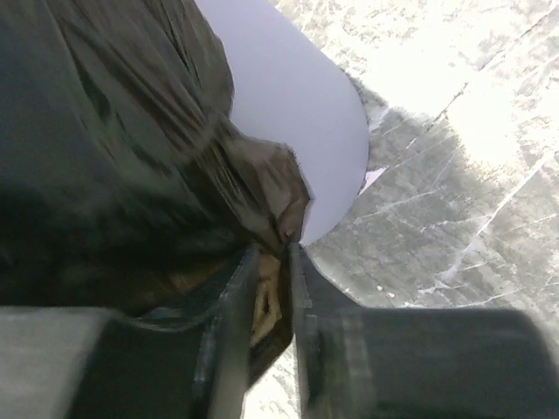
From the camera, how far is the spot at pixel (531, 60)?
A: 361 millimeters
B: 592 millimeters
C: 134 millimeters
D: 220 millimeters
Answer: D
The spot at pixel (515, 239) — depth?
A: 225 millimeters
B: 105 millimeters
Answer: A
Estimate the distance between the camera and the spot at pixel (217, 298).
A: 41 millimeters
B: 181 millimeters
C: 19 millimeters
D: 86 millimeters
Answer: D
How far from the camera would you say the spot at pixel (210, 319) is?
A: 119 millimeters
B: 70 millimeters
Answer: B
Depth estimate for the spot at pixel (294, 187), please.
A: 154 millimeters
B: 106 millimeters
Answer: A
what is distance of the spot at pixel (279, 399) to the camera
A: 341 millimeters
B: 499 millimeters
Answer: A
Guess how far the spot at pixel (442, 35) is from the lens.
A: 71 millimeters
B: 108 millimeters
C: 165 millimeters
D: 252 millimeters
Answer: D
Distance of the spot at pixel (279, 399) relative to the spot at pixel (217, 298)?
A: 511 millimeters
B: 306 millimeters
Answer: B
